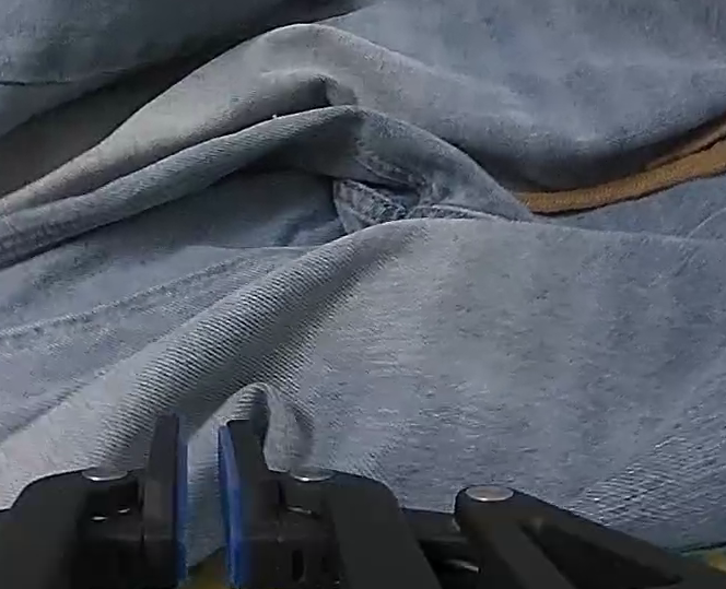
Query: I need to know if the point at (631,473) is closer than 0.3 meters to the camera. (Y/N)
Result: Y.
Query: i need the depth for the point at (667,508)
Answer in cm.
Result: 16.5 centimeters.
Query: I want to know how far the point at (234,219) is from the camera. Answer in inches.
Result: 11.0 inches.
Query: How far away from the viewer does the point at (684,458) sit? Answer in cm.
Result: 16.7 centimeters.
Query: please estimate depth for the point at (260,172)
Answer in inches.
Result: 11.4 inches.
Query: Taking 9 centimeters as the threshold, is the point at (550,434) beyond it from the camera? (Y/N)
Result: Y.
